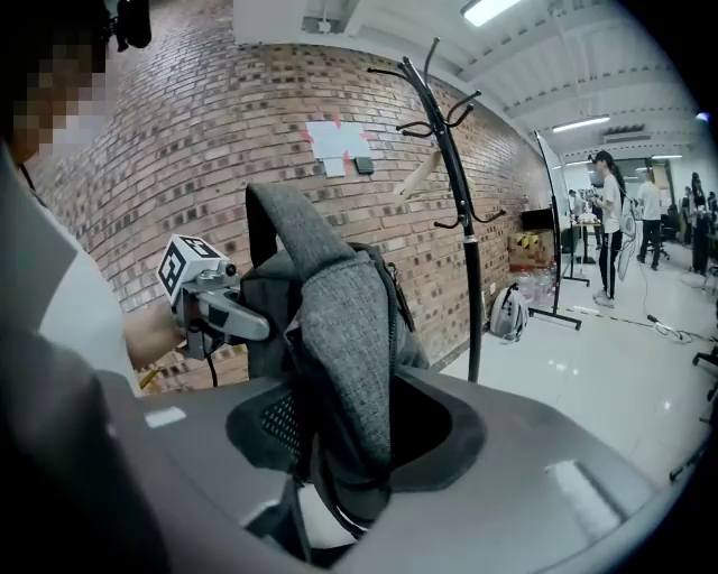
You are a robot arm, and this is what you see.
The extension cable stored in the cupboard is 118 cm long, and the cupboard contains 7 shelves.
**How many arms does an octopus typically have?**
An octopus typically has eight arms.

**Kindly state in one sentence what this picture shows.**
The picture shows a person using a hand-held gripper on a grey bag beside a coat rack and a brick-patterned wall.

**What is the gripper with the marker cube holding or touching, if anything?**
It is touching a dark grey fabric bag.

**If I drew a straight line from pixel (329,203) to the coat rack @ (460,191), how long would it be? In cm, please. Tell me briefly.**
Straight line: 52.6 centimeters.

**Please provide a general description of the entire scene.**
The photo shows an indoor space with a brick-patterned wall, a glossy pale floor and a black coat rack. A dark grey bag is in the foreground, next to a hand-held device bearing a black-and-white marker cube. Several people are visible in the background on the right.

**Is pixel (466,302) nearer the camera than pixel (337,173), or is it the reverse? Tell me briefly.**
That would be pixel (337,173).

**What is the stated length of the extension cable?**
The extension cable is 118 cm long.

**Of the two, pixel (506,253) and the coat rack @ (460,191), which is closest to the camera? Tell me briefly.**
That's the coat rack @ (460,191).

